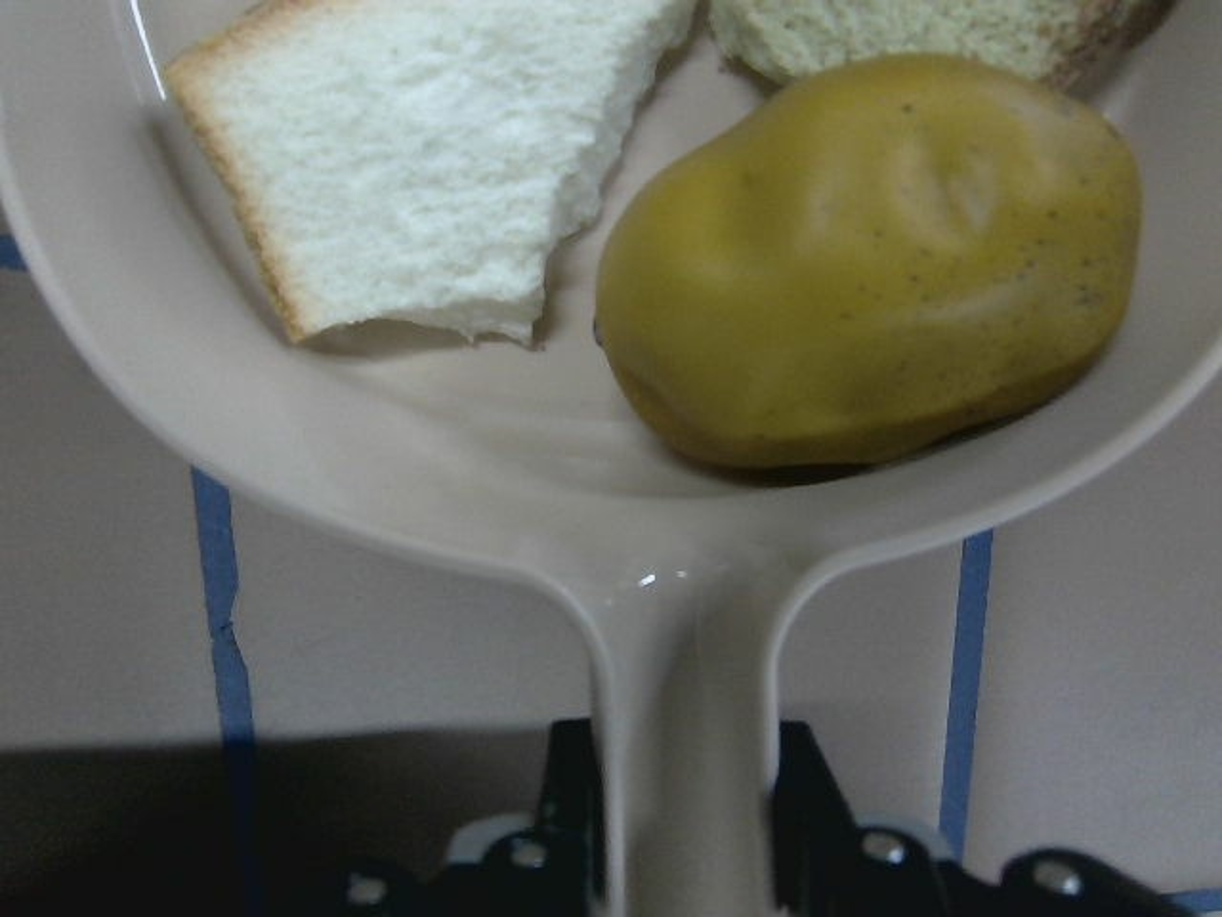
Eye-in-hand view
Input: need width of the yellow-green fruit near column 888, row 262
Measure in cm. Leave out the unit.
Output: 7.1
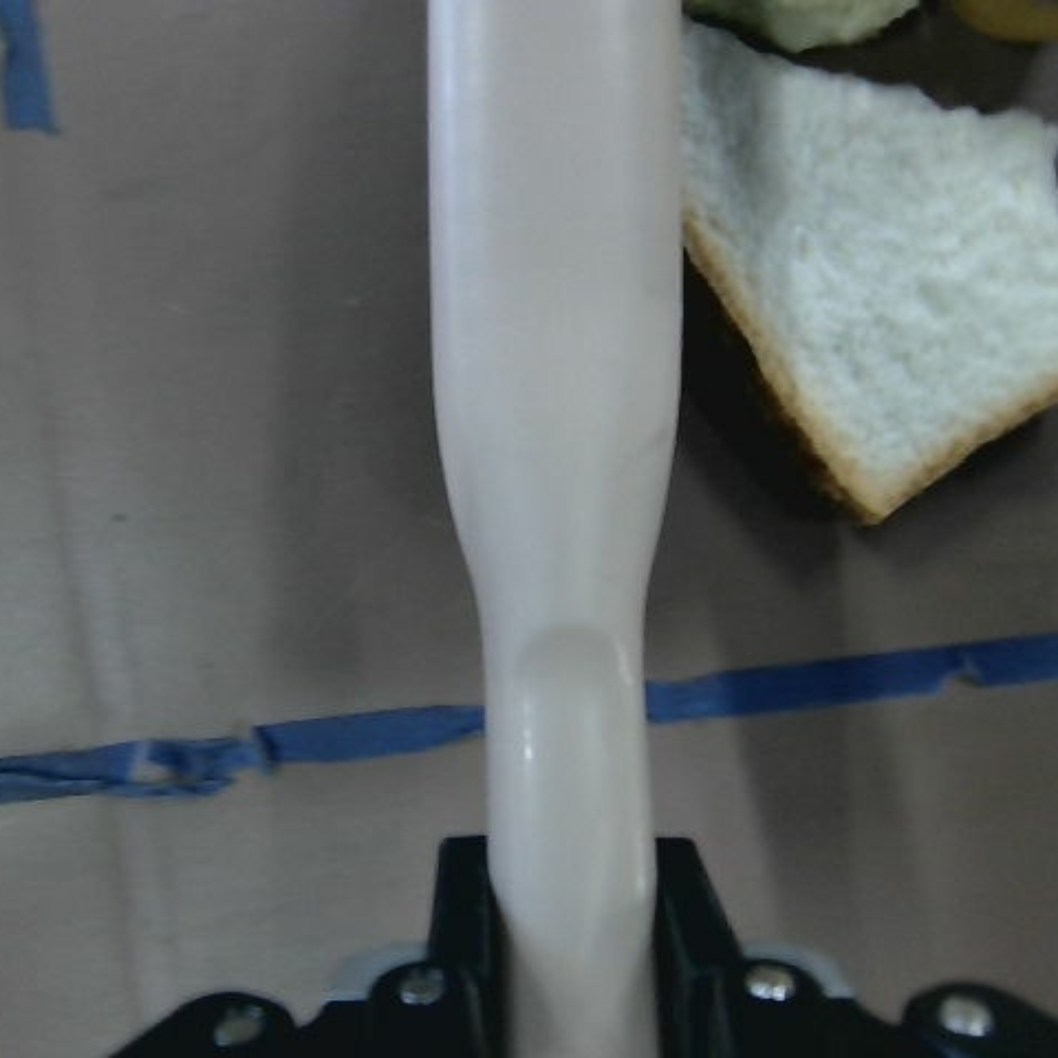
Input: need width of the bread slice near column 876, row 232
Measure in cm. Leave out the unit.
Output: 6.7
